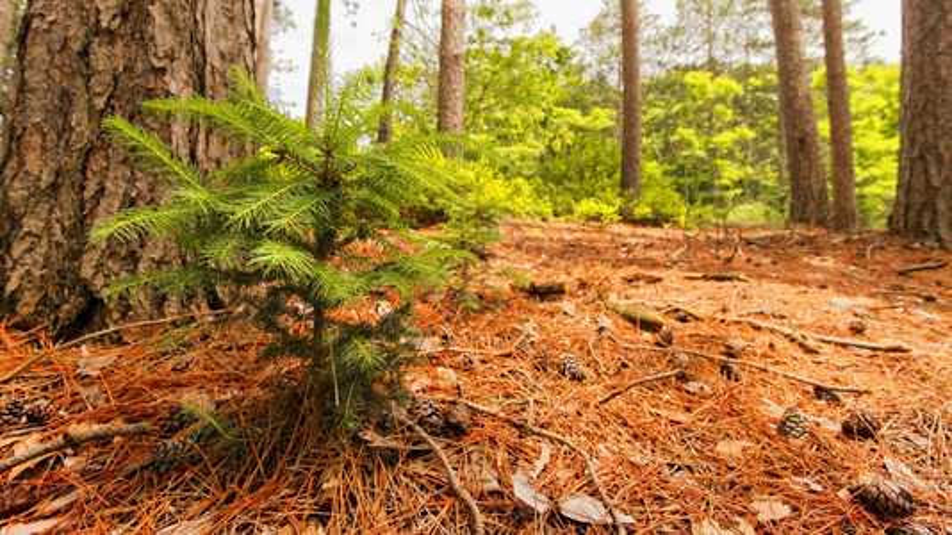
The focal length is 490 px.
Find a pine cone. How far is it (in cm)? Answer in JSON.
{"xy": [883, 498], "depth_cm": 36.1}
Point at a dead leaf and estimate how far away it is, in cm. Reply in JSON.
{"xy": [589, 510], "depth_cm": 35.5}
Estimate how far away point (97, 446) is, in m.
0.381
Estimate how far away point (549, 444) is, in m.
0.420
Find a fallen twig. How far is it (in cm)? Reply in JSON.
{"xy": [742, 362], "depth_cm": 56.2}
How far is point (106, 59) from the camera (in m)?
0.499
